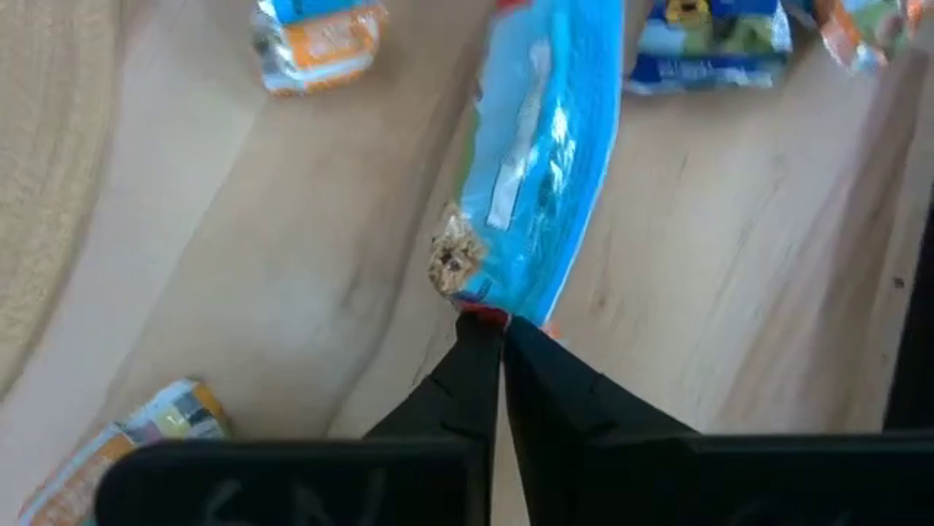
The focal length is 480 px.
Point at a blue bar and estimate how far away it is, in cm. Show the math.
Location: (543, 161)
Edge pixels: (474, 143), (606, 167)
Span in pixels = sqrt((606 - 474)^2 + (167 - 143)^2) = 134 px
True span ≈ 3.1 cm
Depth = focal length * true span / span in pixels = 480 * 3.1 / 134 = 11.1 cm
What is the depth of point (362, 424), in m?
0.116
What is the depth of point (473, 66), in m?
0.138
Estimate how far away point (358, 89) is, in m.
0.135
